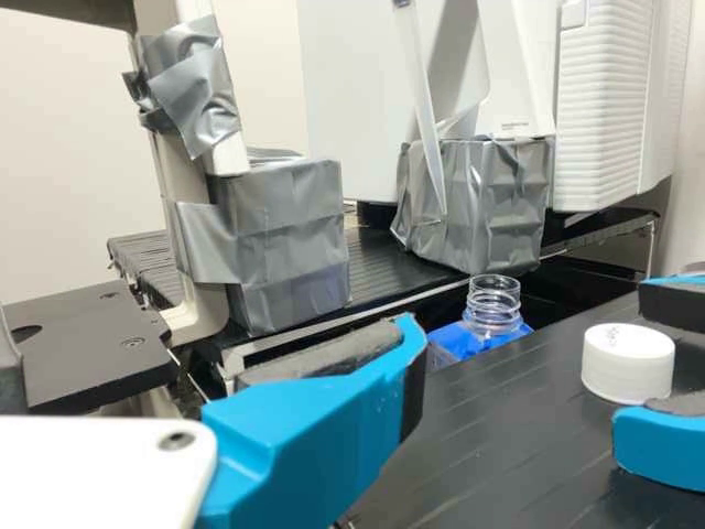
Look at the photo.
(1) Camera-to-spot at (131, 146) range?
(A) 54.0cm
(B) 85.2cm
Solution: (B)
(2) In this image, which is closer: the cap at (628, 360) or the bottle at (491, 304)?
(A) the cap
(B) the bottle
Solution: (A)
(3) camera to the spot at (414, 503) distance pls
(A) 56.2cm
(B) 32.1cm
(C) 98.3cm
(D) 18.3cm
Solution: (D)
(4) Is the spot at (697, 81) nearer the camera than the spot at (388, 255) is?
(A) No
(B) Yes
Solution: (A)
